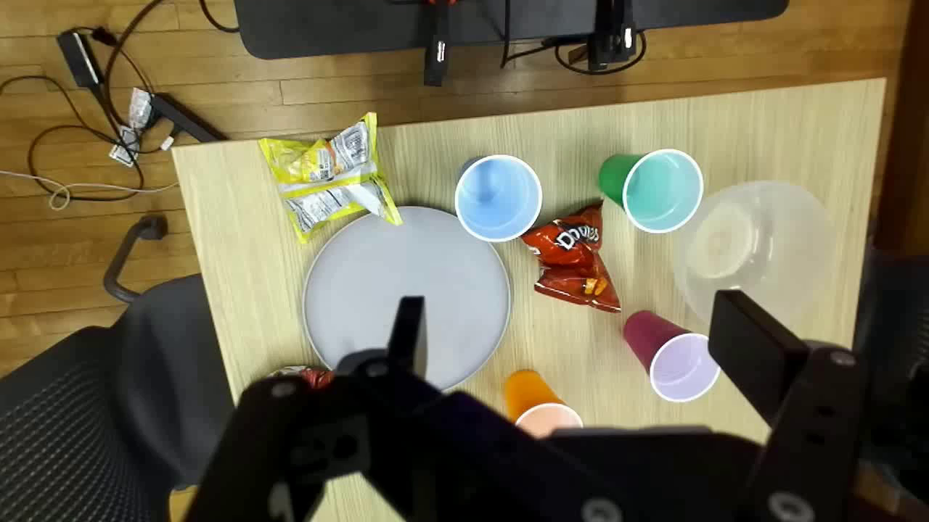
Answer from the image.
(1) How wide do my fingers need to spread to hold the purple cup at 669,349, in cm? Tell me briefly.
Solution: The purple cup at 669,349 measures 8.0 cm across.
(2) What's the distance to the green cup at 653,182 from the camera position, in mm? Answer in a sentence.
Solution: From the lens, the green cup at 653,182 is about 646 mm away.
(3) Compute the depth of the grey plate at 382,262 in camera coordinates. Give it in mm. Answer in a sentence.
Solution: The camera is separated from the grey plate at 382,262 by 675 mm.
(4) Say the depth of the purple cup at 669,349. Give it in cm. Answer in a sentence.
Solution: The camera is separated from the purple cup at 669,349 by 69.2 cm.
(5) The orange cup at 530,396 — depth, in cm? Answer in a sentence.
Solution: Relative to the camera, the orange cup at 530,396 sits at a depth of 68.1 cm.
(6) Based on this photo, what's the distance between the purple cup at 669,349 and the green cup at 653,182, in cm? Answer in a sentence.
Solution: The actual distance between the purple cup at 669,349 and the green cup at 653,182 is close to 21.8 cm.
